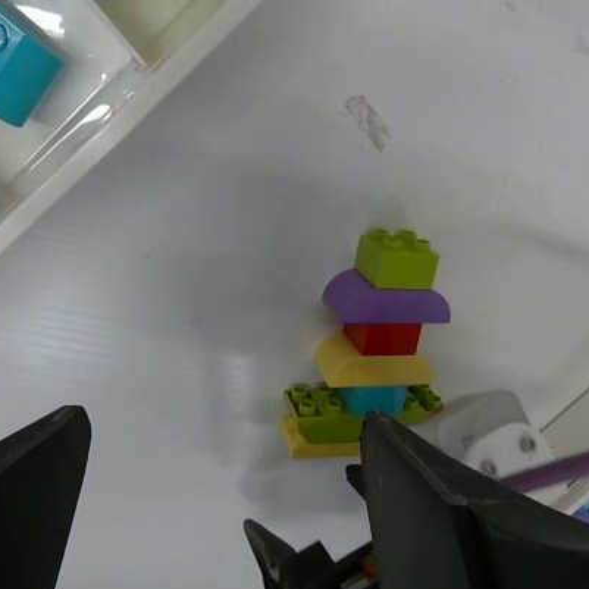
Query: The blue brick at pixel [363, 400] doesn't move. Which direction in the frame, up or down, does the lime green brick at pixel [395, 260] have to travel to reach it?
Result: Down
Query: Quick check: is the lime green brick at pixel [395, 260] too wide for fingers that open to 66 mm?
Result: No
Query: Assuming the camera doesn't move, which way should the lime green brick at pixel [395, 260] be pushed sideways so it sits in the horizontal centre of the image?
Result: Left
